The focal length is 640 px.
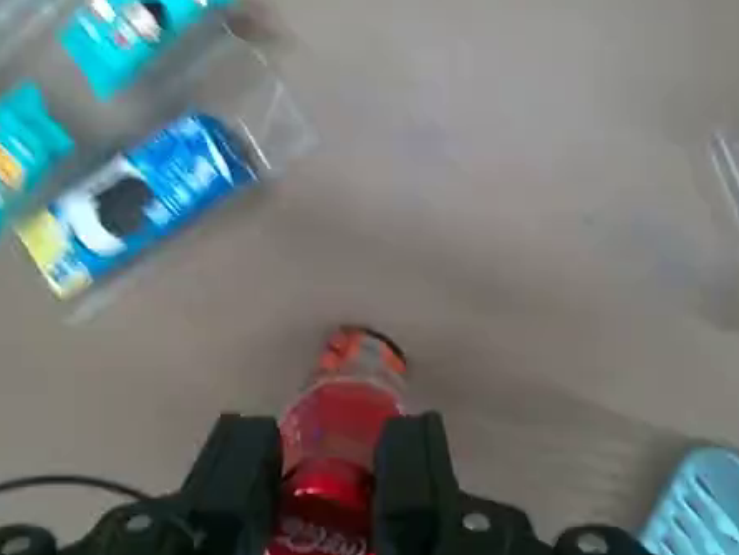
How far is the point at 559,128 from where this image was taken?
52.6 cm

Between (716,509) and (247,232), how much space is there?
43.1cm

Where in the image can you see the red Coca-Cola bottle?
[337, 406]

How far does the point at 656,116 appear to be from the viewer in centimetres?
51.7

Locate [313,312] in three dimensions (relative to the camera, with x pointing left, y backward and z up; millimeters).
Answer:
(50, -578, -31)

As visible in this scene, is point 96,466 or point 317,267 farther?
point 96,466

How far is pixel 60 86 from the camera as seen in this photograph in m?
0.556

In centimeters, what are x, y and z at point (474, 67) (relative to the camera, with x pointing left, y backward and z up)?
(-8.7, -52.3, 17.5)

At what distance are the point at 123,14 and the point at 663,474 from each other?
574 mm

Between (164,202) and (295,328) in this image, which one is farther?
(295,328)

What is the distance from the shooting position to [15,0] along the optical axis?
54.9 centimetres

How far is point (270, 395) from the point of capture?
599mm

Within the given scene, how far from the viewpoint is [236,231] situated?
0.571 m

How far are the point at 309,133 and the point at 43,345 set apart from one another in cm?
32.6

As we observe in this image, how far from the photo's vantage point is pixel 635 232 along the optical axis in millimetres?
537

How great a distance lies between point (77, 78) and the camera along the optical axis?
0.554 metres

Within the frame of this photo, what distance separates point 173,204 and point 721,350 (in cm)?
47.0
